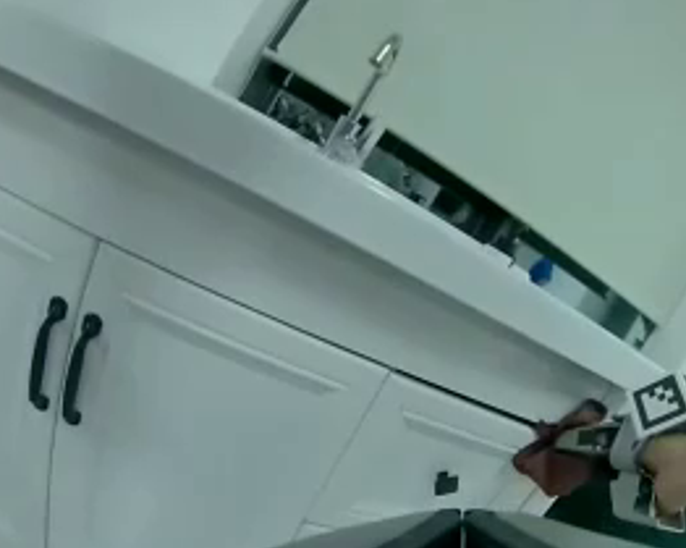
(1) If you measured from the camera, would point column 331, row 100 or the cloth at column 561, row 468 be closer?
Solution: The cloth at column 561, row 468 is nearer the lens.
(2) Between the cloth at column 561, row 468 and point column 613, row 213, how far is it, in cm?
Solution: The distance is about 94.2 centimetres.
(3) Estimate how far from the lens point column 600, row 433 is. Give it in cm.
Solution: Depth: 36.5 centimetres.
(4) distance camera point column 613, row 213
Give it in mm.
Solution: It's 1024 millimetres away.
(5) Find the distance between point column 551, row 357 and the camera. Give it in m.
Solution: Somewhere near 0.404 metres.
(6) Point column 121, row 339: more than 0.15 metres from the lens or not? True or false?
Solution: True
